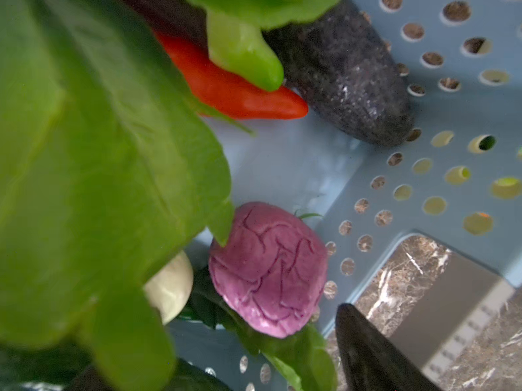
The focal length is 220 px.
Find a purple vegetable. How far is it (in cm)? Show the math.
Pixel: (268, 270)
Opposite edges: (238, 312), (303, 222)
Apparent size = √((303 − 238)² + (312 − 222)²) = 111 px
Real size ≈ 4.6 cm
Distance = focal length × real size / apparent size = 220 × 4.6 / 111 = 9.1 cm
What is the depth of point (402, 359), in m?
0.064
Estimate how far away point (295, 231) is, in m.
0.097
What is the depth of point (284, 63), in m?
0.094
